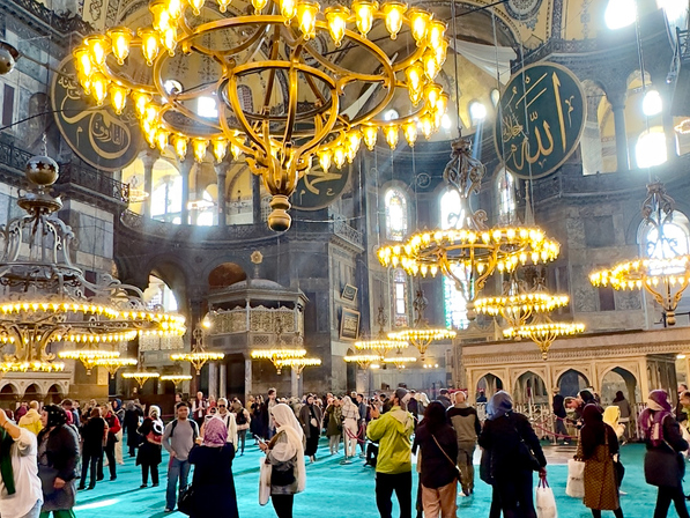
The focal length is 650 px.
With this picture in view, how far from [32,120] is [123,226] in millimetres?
5171

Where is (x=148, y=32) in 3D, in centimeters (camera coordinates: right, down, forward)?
(-141, -162, 466)

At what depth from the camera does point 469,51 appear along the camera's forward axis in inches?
749

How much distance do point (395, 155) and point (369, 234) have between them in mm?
3346

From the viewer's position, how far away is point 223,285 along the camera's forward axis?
21.9 m

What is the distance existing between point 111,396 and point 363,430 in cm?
1021

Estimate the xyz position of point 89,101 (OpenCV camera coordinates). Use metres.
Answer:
(-4.87, -3.01, 12.43)

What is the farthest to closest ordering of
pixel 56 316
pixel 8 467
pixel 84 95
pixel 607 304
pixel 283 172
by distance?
pixel 607 304
pixel 84 95
pixel 56 316
pixel 283 172
pixel 8 467

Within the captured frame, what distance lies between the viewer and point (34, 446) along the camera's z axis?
12.8 feet

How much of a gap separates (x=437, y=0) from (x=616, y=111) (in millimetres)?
6256

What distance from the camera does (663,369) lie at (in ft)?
44.3

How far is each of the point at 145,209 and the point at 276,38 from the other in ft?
64.4

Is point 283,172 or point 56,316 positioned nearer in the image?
point 283,172

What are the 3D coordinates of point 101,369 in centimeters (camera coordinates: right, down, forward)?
(-554, 251, 1483)

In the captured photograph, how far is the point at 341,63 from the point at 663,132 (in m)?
10.6

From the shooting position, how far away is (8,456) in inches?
150

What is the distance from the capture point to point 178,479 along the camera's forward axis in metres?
7.26

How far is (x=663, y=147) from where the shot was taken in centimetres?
2130

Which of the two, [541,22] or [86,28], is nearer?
[86,28]

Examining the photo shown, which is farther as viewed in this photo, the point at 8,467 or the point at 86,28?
the point at 86,28

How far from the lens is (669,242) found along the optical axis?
28.8 feet

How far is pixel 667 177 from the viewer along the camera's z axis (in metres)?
17.1

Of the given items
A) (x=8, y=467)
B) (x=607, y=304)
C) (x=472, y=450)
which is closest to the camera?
(x=8, y=467)
